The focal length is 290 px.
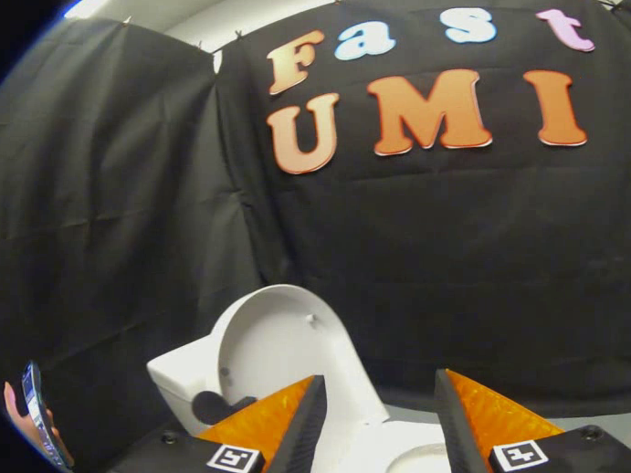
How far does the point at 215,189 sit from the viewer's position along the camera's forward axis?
1337 mm

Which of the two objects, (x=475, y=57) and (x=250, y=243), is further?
(x=250, y=243)

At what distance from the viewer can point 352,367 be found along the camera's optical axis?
2.137ft

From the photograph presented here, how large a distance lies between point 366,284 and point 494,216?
1.990 feet

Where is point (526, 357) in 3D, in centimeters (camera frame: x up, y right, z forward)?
(-56.7, 82.1, 86.0)

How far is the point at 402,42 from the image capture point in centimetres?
89.5

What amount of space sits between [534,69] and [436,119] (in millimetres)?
473

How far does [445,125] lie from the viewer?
89.5 cm

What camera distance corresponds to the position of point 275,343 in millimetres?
519

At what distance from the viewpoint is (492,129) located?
820 mm

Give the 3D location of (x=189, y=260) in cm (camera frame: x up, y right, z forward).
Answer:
(-11.1, -56.5, 121.2)

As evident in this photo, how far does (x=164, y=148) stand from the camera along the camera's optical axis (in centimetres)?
113.3

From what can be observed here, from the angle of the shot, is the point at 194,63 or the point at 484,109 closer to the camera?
the point at 484,109

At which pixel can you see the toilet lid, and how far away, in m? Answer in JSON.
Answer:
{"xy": [279, 342], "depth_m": 0.533}

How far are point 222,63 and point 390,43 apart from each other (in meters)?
0.948

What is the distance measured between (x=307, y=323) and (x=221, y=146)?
113.3 centimetres

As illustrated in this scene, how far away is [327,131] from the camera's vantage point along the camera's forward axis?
1124 mm
